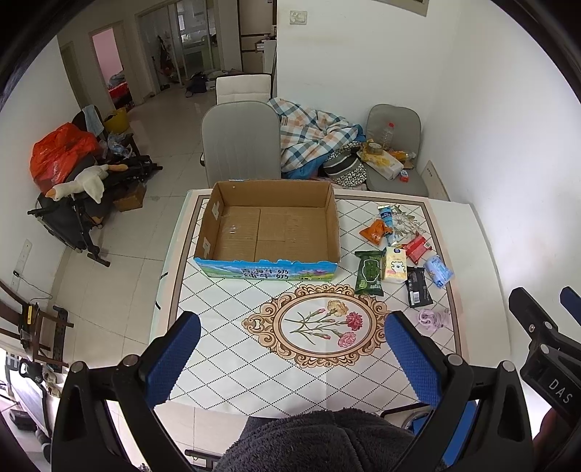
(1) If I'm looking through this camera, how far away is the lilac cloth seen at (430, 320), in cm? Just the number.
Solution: 46.2
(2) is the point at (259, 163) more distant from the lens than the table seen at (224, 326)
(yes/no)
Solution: yes
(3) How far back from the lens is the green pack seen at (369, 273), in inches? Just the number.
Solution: 21.3
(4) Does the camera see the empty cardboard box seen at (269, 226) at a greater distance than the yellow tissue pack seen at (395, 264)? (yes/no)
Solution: yes
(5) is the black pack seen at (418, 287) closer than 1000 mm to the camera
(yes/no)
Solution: yes
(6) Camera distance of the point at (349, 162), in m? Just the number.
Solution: 1.159
